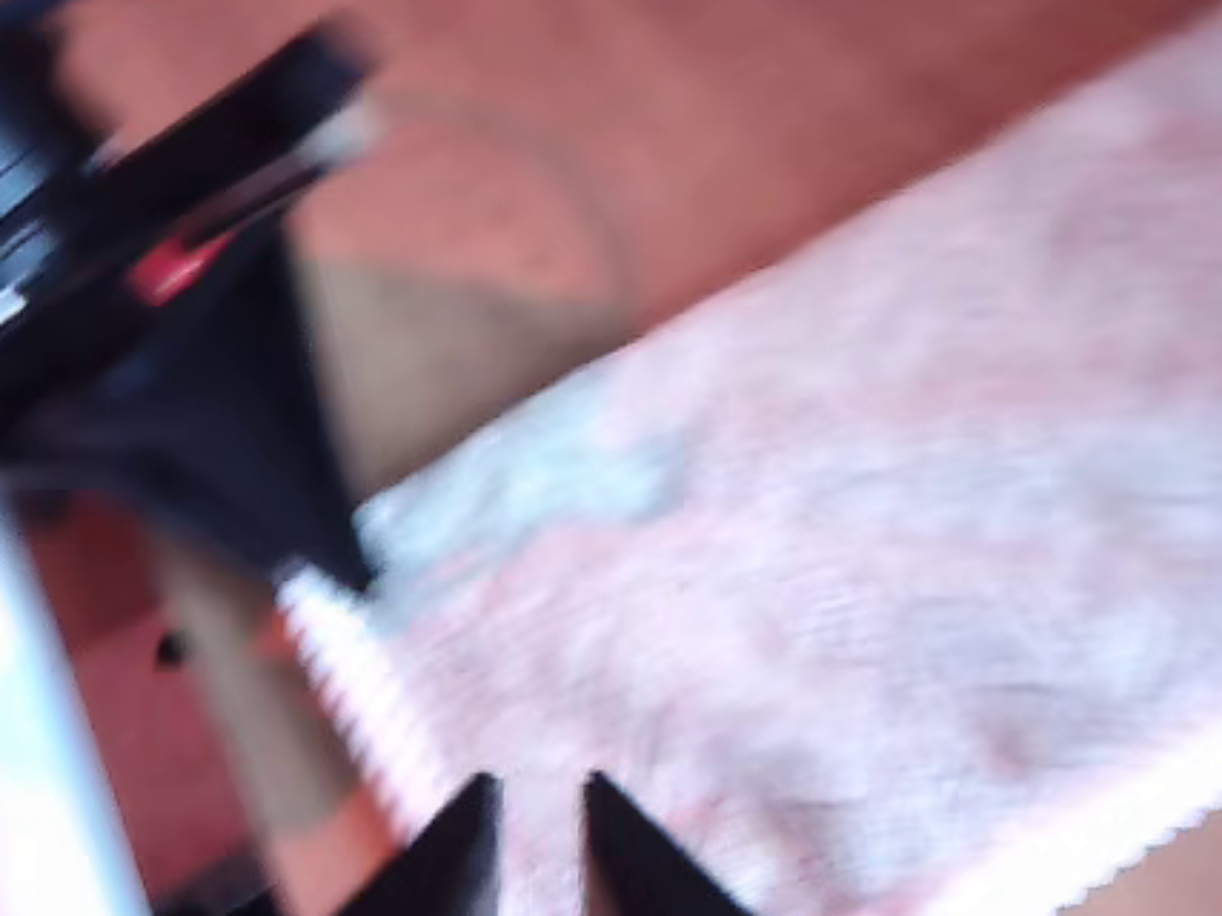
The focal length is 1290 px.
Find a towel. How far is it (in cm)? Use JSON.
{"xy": [960, 422], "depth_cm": 25.1}
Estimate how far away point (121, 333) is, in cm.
21.1
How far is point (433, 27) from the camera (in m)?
0.355
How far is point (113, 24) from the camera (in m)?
0.388
